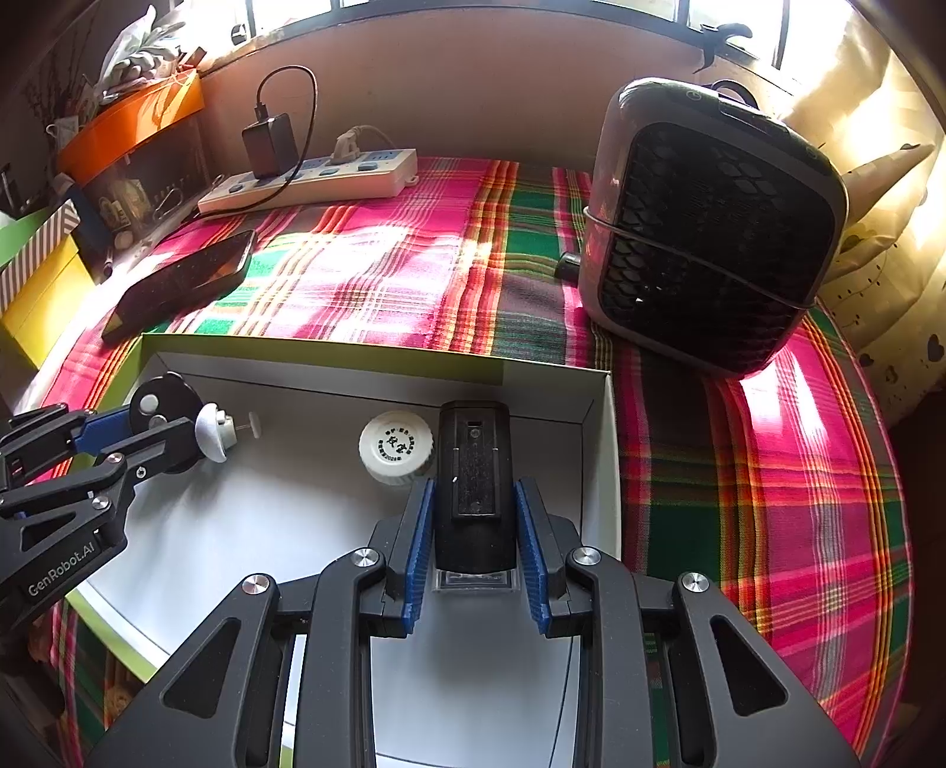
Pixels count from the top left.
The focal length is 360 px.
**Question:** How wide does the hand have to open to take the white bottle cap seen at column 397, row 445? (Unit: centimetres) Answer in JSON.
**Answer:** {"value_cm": 2.6}

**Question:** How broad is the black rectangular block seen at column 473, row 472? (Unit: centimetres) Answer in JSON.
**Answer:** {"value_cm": 2.4}

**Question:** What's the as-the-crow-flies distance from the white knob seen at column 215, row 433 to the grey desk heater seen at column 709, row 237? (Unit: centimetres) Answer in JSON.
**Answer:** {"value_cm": 21.3}

